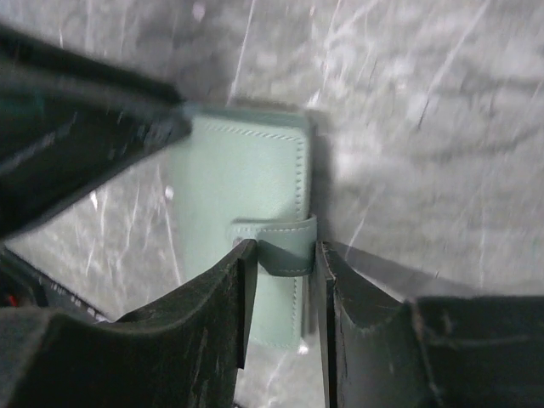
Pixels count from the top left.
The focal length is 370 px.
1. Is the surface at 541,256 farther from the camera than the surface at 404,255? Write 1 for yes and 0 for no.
0
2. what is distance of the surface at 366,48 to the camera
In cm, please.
12 centimetres.
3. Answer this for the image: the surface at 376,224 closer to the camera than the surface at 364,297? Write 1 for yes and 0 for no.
0
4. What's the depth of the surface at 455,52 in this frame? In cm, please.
10 centimetres.
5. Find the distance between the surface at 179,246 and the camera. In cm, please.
22 centimetres.
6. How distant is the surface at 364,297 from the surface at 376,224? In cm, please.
6 centimetres.
